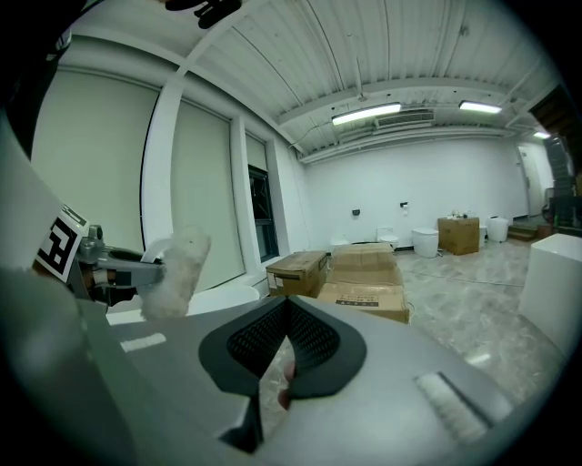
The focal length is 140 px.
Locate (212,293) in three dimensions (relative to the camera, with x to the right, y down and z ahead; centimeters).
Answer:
(-60.7, 49.9, 95.0)

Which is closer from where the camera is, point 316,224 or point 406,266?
point 406,266

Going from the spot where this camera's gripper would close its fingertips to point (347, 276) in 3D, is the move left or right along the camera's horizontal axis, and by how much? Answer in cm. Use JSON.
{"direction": "right", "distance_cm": 45.6}

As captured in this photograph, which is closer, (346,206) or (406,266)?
(406,266)

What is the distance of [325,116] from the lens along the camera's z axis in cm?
196.0

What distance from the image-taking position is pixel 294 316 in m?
0.094

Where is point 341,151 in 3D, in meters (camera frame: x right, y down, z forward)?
(1.132, -1.709, 2.636)

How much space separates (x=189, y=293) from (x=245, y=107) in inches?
93.67

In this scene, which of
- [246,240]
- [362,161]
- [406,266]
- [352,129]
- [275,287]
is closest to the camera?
[275,287]

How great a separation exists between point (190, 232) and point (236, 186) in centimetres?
152.7

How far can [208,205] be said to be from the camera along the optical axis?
125.9 cm

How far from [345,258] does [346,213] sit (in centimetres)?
213.6

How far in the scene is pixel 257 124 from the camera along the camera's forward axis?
176.4cm

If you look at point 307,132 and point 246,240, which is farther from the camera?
point 307,132

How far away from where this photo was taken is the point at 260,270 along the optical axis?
1565 millimetres

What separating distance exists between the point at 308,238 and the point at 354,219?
1.115 metres

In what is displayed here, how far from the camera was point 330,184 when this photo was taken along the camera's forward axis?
3041mm

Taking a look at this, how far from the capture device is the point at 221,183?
55.48 inches

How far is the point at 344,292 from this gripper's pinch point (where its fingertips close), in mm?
880

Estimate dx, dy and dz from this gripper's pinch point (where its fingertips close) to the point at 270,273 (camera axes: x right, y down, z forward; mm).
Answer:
(-179, 376, 1222)

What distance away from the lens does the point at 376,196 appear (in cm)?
262.0

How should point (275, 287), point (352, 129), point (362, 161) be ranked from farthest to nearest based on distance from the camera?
1. point (362, 161)
2. point (352, 129)
3. point (275, 287)

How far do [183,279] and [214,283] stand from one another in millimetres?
1309

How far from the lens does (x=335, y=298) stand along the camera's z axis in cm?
78.5

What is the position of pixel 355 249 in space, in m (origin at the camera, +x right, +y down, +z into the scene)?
(0.577, 0.170, 1.130)

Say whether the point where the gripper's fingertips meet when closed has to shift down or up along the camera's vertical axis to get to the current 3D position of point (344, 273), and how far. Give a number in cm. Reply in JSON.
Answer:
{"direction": "down", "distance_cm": 28.2}

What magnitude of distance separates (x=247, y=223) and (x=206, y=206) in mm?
473
